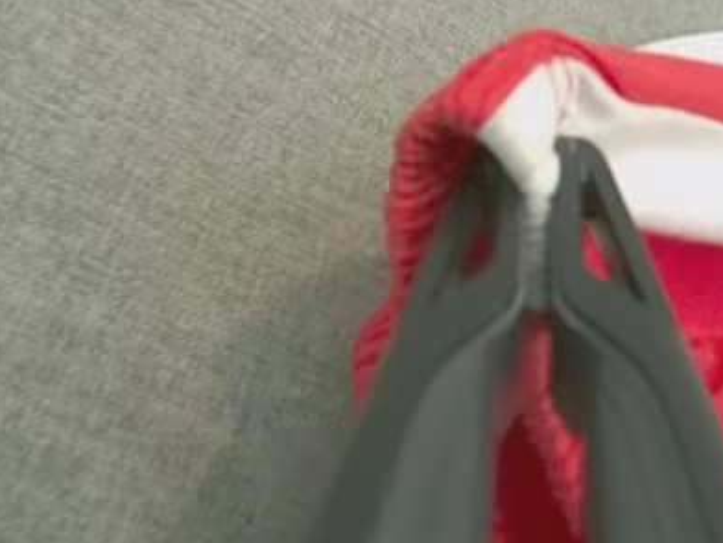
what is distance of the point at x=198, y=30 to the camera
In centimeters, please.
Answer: 15.2 cm
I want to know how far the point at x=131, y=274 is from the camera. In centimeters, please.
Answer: 13.4 cm
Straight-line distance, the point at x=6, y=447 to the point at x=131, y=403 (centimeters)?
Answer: 1.6 cm
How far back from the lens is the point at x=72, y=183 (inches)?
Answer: 5.3 in
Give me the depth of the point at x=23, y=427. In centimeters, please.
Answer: 12.3 cm
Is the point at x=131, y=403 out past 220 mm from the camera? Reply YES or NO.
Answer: NO
